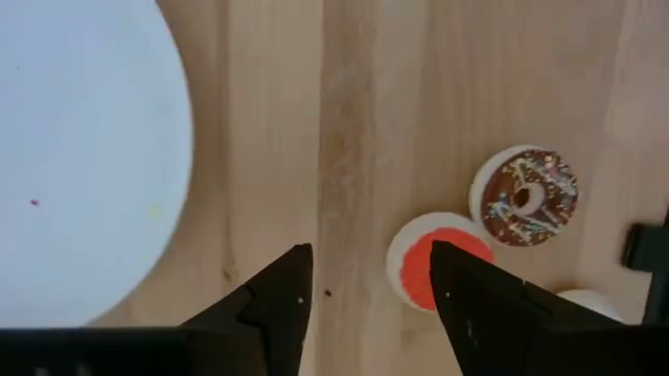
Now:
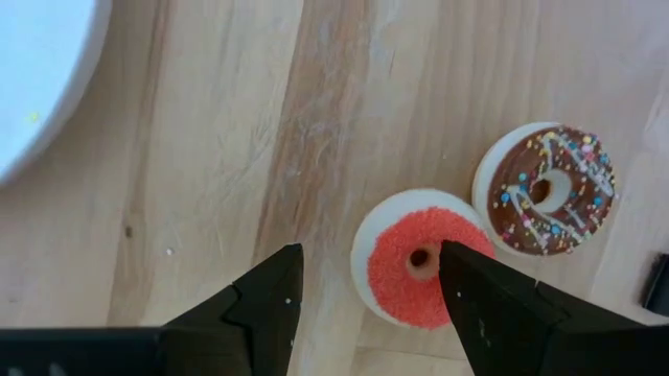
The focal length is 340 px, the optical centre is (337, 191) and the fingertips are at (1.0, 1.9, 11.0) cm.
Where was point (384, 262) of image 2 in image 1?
[411, 270]
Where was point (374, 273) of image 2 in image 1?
[405, 278]
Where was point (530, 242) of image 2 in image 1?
[517, 239]
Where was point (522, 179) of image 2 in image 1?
[502, 196]
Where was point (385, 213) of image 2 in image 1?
[406, 235]
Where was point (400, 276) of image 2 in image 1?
[425, 279]
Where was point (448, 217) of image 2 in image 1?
[451, 234]
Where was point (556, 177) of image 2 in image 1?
[531, 185]
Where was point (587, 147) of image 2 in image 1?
[550, 164]
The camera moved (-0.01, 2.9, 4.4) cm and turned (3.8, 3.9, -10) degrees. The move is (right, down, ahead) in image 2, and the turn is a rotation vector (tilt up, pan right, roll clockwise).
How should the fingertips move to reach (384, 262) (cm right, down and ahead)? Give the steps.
Same point in image 1: (411, 270)
Lens distortion: small
With the camera's turn undone = (411, 270) rotated by (-3.8, -3.9, 10) degrees = (372, 303)
Shift in y = 303 - 262 = 41 px
Pixels from centre = 303 - 191 = 112 px
Depth = (focal length * move down - pixels from centre * move ahead) / shift = (340 * 2.9 - 112 * 4.4) / 41 = (986 - 492.8) / 41 = 493.2 / 41 = 12.0 cm
Right of the camera = (x - centre x) * depth / focal length = (384 - 337) * 12.0 / 340 = 1.7 cm
Down from the camera = (y - centre y) * depth / focal length = (262 - 191) * 12.0 / 340 = 2.5 cm
Offset = (right, down, depth) - fingertips = (1.7, 2.5, 12.0) - (1.0, 1.9, 11.0) = (0.7, 0.6, 1.0) cm
Would the fingertips close on that exact spot? maybe
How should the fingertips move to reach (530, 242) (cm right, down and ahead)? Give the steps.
Same point in image 1: (517, 239)
Lens distortion: small
With the camera's turn undone = (517, 239) rotated by (-3.8, -3.9, 10) degrees = (478, 288)
Shift in x = 478 - 530 = -52 px
Pixels from centre = 478 - 337 = 141 px
Depth = (focal length * move right - pixels from centre * move ahead) / shift = (340 * (-0.01) - 141 * 4.4) / (-52) = (-3.4 - 620.4) / (-52) = -623.8 / (-52) = 12.0 cm
Right of the camera = (x - centre x) * depth / focal length = (530 - 337) * 12.0 / 340 = 6.8 cm
Down from the camera = (y - centre y) * depth / focal length = (242 - 191) * 12.0 / 340 = 1.8 cm
Offset = (right, down, depth) - fingertips = (6.8, 1.8, 12.0) - (1.0, 1.9, 11.0) = (5.8, -0.1, 1.0) cm
Would the fingertips close on that exact spot? no
